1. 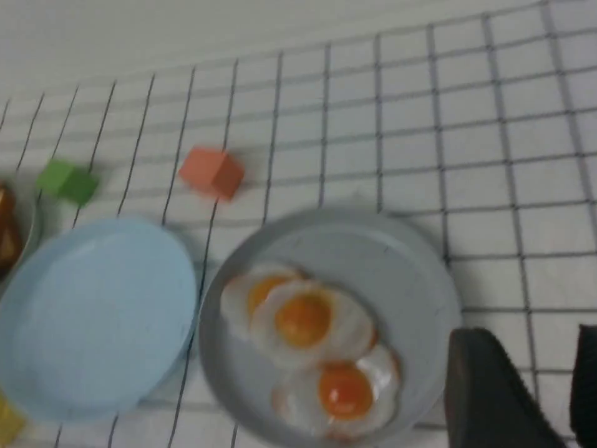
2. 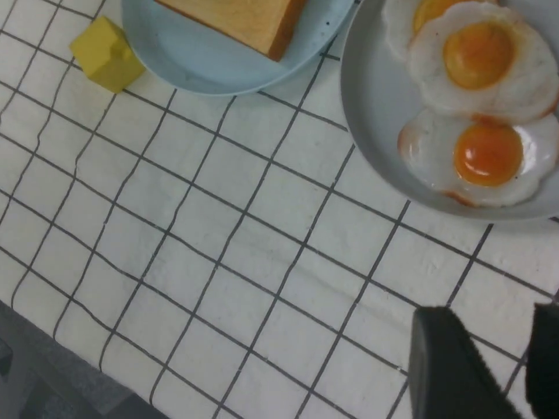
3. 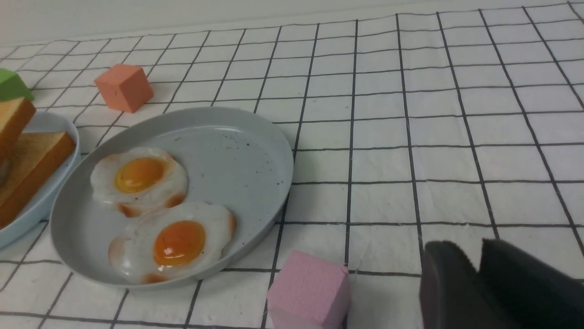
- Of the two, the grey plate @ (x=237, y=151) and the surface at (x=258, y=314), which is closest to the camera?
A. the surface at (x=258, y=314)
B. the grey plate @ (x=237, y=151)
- A
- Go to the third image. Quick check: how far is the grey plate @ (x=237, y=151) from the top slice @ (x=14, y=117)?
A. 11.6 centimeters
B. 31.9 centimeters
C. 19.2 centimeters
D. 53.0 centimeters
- C
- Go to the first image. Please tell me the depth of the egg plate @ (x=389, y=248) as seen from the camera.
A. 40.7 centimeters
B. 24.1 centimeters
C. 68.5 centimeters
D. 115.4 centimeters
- A
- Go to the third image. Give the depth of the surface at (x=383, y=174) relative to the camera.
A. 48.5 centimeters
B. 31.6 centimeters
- B
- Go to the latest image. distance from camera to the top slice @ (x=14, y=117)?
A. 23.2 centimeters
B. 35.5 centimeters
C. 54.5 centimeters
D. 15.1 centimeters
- B
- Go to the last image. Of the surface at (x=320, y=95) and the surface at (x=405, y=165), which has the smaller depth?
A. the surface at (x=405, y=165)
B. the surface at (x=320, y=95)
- A
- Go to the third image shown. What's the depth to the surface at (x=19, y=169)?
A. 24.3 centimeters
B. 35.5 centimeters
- B
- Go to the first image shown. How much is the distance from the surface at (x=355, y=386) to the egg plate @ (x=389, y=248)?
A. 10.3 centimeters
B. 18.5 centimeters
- A
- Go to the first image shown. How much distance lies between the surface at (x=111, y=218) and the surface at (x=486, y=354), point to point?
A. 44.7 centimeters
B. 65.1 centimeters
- A
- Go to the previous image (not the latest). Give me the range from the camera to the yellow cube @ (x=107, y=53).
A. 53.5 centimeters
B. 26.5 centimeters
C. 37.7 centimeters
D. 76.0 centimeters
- C
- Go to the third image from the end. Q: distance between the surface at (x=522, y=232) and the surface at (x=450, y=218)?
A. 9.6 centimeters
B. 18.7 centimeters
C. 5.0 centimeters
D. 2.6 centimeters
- C
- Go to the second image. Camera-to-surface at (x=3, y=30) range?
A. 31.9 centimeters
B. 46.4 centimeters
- B
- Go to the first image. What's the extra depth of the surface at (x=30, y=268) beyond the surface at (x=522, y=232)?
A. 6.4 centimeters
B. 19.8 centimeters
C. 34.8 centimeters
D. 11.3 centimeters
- D
